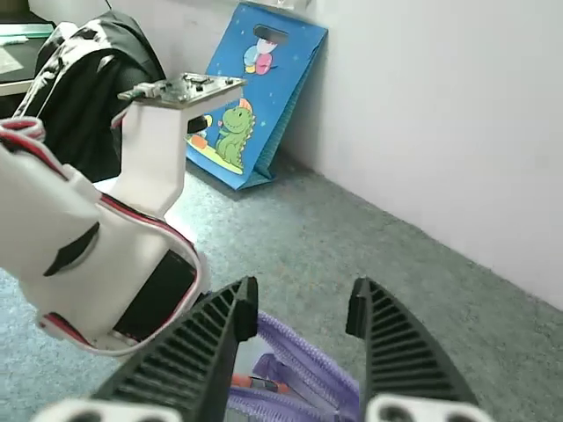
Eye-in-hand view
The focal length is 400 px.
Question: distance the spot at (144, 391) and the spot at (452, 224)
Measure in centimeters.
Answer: roughly 47.3 cm

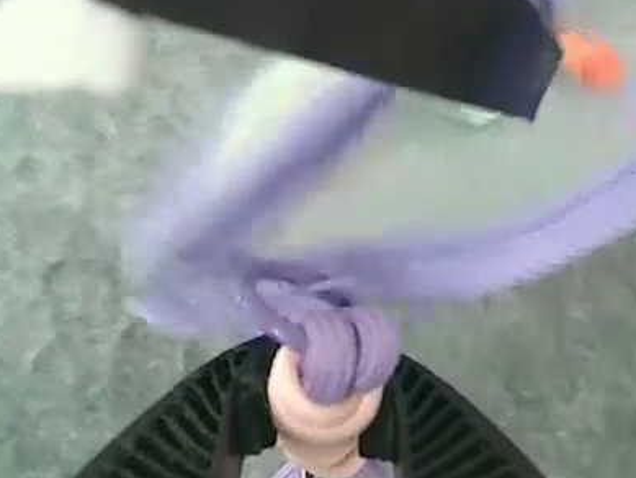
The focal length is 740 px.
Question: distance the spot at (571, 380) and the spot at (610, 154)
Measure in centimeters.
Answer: roughly 9.1 cm

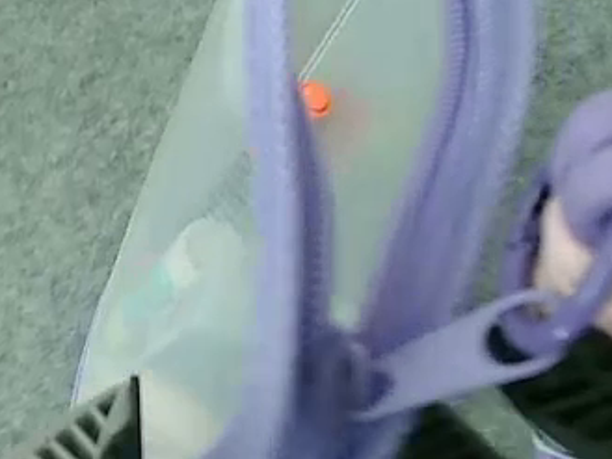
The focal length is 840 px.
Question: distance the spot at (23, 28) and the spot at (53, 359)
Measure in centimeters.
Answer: roughly 13.3 cm

